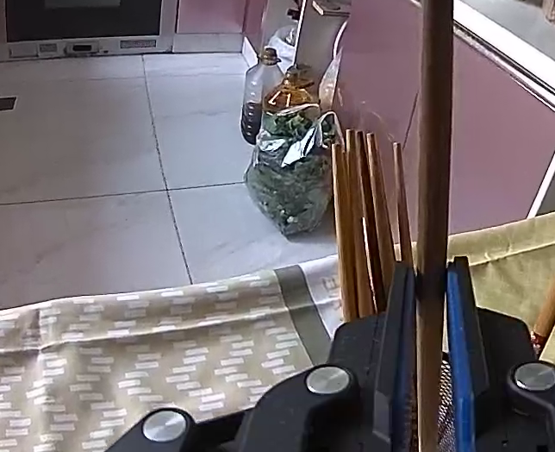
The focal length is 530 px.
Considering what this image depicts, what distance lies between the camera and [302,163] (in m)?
1.460

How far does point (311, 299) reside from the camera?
423 mm

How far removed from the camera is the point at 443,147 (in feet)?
0.327

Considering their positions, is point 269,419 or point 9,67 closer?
point 269,419

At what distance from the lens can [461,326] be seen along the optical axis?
0.308 ft

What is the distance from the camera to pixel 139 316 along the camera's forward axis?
0.387 m

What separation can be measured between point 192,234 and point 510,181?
956mm

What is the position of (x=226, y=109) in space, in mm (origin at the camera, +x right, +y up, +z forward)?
(-216, 457, 2115)

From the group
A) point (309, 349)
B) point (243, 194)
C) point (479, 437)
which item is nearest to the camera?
point (479, 437)

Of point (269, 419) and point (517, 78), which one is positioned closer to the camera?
point (269, 419)

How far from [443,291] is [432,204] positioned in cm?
2.3

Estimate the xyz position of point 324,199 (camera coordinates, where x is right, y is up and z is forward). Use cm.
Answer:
(13.6, 7.6, 153.7)

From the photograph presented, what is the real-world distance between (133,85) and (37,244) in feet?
3.211

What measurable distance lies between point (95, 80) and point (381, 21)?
1.405m

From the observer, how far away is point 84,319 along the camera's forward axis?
0.375 metres

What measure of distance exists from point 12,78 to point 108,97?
19.99 inches

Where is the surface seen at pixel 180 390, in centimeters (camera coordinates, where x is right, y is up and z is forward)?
(-7.2, -11.3, 35.4)

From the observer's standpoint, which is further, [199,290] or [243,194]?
[243,194]

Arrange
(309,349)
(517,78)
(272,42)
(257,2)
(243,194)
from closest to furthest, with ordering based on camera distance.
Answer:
1. (309,349)
2. (517,78)
3. (243,194)
4. (272,42)
5. (257,2)

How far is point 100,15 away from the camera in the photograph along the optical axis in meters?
2.215

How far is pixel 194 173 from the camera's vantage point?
1.775m

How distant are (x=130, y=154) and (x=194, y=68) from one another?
741mm

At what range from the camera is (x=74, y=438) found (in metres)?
0.312
